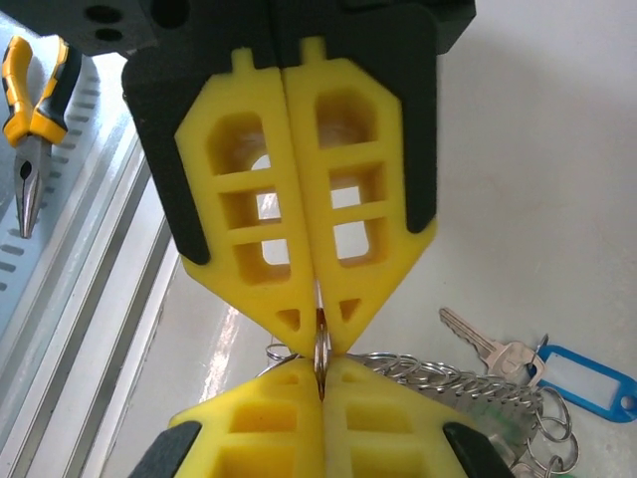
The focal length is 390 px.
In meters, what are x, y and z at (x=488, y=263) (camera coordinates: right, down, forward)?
(0.090, 0.013, 0.203)

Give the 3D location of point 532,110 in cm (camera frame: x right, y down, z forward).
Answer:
(12.7, -7.6, 22.8)

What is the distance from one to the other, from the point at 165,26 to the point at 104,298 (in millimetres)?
201

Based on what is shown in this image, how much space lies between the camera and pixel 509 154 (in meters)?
0.221

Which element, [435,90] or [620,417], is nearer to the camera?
[435,90]

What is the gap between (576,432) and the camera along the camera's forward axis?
0.574ft

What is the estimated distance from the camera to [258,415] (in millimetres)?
72

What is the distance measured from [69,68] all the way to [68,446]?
237mm

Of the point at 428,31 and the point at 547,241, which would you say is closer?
the point at 428,31

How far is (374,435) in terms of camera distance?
6.0 centimetres

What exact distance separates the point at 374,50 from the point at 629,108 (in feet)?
0.760

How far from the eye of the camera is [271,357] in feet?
0.651

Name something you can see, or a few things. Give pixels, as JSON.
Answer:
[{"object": "keyring", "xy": [320, 347]}]

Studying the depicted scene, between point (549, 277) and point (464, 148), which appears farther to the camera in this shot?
point (464, 148)

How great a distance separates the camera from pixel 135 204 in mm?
243

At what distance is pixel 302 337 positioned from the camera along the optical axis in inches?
3.42

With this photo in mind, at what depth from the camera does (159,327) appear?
21.7 cm

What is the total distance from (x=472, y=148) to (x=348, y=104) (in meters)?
0.176
